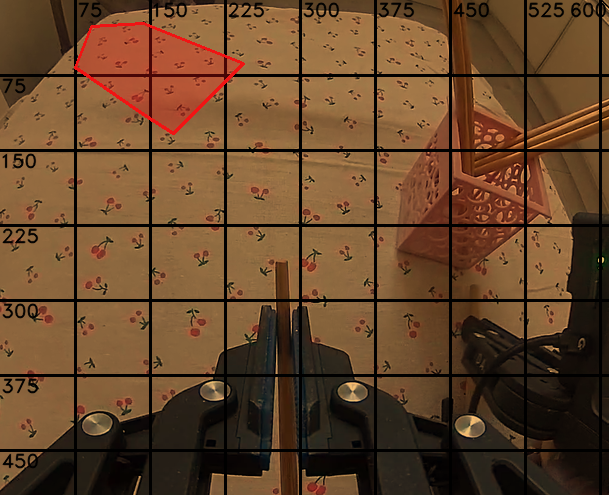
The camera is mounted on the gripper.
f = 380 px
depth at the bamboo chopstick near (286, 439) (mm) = 116
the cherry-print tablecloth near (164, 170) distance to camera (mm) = 280
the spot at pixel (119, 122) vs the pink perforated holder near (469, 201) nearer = pink perforated holder near (469, 201)
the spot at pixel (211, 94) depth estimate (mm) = 316
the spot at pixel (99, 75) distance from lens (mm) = 314
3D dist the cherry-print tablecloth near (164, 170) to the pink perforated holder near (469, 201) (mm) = 224
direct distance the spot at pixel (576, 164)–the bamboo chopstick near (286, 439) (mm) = 1003
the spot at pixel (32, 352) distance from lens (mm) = 198
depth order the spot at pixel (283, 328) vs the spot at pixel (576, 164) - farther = spot at pixel (576, 164)
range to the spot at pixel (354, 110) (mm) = 337
